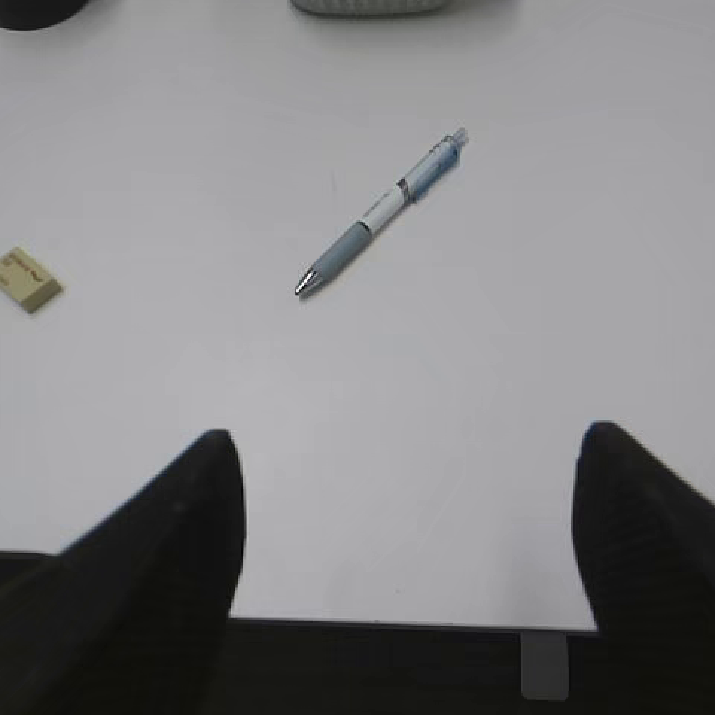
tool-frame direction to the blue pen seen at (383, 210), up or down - Down
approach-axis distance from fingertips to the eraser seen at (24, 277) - 260 mm
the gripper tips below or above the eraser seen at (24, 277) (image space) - Below
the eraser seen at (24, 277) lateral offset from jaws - Left by 194 mm
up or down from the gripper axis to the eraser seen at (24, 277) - Down
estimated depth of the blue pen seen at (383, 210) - 398 mm
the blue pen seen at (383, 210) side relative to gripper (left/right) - Left
